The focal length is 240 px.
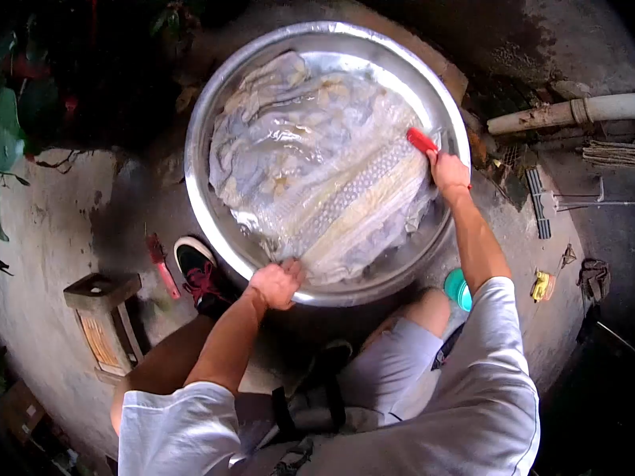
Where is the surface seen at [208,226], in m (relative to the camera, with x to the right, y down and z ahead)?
(-0.216, -0.021, 0.449)

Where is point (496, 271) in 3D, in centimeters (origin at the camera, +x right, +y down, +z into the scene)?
(27.8, 5.5, 30.1)

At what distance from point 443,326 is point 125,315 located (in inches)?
35.21

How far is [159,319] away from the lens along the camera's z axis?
2.114 feet

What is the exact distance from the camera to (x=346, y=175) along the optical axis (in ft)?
1.884

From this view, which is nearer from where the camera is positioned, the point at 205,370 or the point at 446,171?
the point at 205,370

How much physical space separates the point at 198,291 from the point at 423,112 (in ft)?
2.448

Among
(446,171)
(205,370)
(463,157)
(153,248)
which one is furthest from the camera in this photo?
(153,248)

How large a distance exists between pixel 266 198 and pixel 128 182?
0.462 m

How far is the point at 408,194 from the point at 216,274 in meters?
0.544

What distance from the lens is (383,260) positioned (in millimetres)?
621

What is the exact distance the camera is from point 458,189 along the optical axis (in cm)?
42.5

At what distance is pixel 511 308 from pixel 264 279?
1.391 ft

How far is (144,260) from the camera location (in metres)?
0.599

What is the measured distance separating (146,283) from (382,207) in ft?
2.392

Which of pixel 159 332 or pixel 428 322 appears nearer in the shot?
pixel 428 322

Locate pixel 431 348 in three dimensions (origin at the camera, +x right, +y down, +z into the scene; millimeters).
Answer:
(271, 264, 492)

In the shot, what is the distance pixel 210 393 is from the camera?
0.212m

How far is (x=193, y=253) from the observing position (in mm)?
582

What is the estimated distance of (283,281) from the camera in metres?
0.460

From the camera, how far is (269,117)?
1.647ft

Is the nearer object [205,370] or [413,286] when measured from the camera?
[205,370]

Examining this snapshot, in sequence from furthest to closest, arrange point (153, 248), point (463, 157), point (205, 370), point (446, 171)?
1. point (153, 248)
2. point (463, 157)
3. point (446, 171)
4. point (205, 370)
